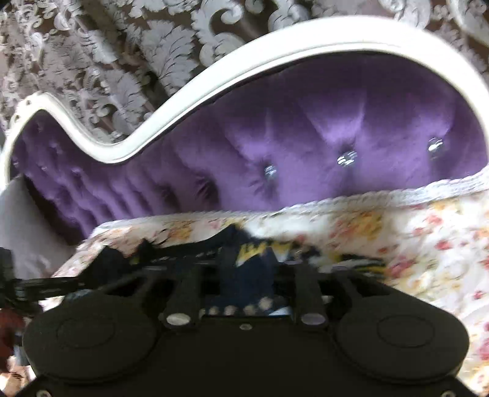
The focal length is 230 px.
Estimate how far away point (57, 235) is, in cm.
50.3
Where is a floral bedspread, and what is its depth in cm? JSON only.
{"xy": [433, 247], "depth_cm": 14.4}
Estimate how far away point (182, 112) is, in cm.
30.2
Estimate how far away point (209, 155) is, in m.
0.281
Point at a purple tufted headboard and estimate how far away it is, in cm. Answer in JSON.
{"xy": [381, 106], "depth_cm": 16.8}
